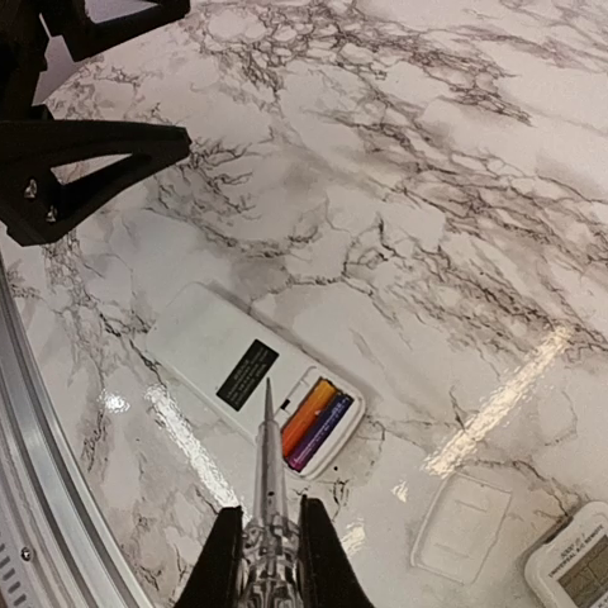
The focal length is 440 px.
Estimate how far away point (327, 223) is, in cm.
27.0
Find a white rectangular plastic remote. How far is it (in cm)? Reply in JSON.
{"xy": [221, 351], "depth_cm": 23.8}
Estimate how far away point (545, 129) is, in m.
0.238
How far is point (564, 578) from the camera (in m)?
0.127
